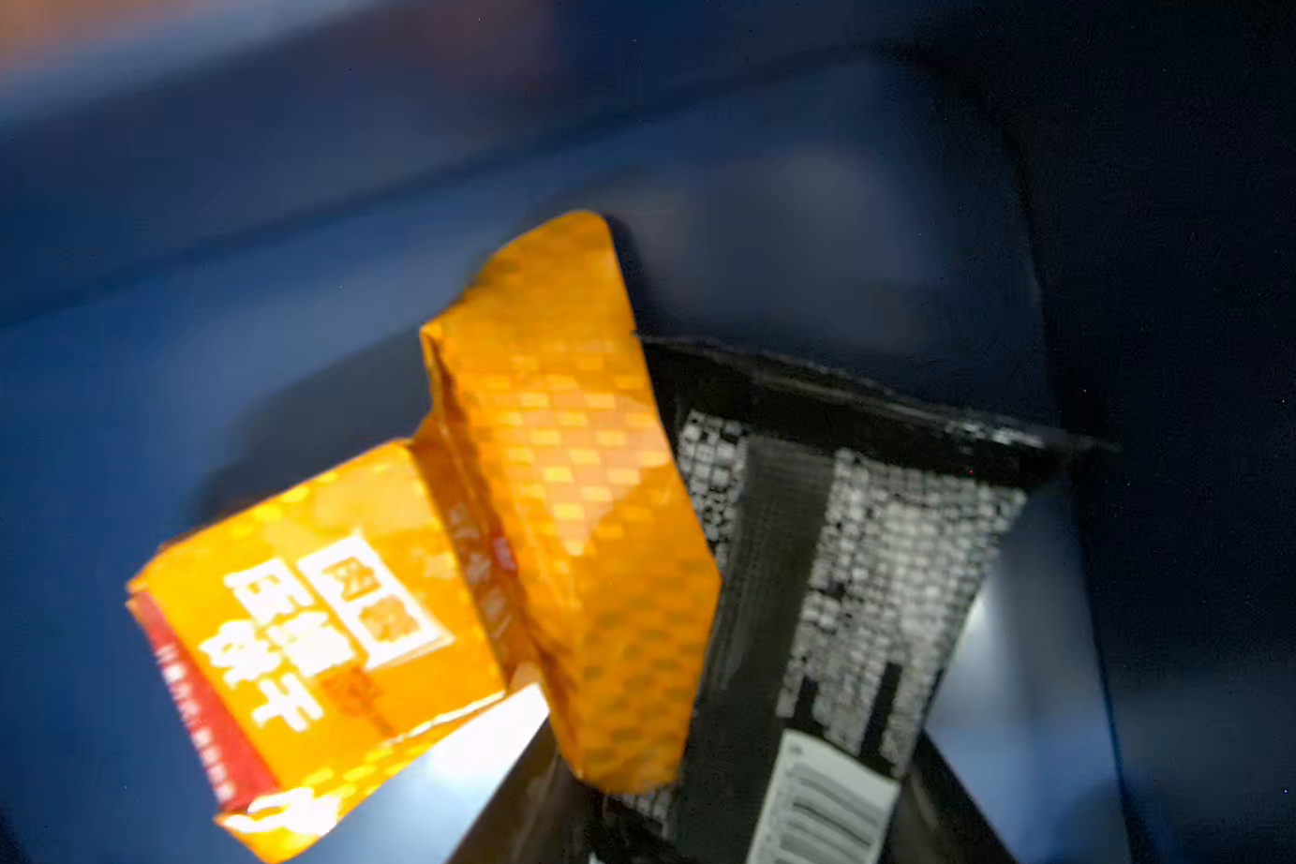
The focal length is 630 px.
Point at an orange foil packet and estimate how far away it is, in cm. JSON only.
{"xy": [329, 626], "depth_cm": 8.2}
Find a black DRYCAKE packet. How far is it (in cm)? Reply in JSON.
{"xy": [854, 489], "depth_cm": 7.0}
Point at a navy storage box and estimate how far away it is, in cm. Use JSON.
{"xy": [985, 212], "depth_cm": 8.8}
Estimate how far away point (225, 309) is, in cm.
9.2
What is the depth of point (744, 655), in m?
0.07
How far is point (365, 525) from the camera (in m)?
0.08
